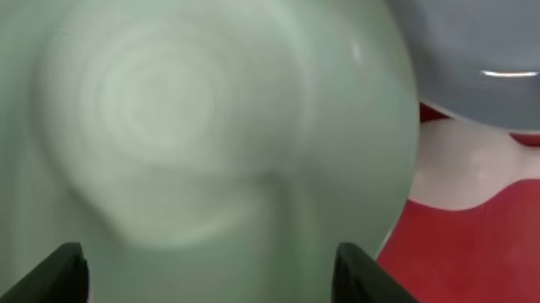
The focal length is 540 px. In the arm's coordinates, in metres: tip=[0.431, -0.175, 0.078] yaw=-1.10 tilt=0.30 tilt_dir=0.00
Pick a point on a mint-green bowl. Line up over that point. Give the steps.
Mint-green bowl: at (168, 109)
Spot straight below the gripper: (175, 136)
Error right in the image ≈ -0.002 m
Error up in the image ≈ 0.009 m
Image right, in the arm's axes = (cos(yaw), sin(yaw)) = (cos(-1.10), sin(-1.10)) = (0.454, -0.891)
Image up, in the arm's axes = (-sin(yaw), cos(yaw)) = (0.891, 0.454)
Move = error right · image right + error up · image up = -0.002 · (0.454, -0.891) + 0.009 · (0.891, 0.454) = (0.007, 0.006) m
Goal = tip + move = (0.431, -0.175) + (0.007, 0.006) = (0.438, -0.169) m
Length of the move = √(0.007² + 0.006²) = 0.009 m
Already lined up (within 0.02 m)? 0.009 < 0.02, so yes
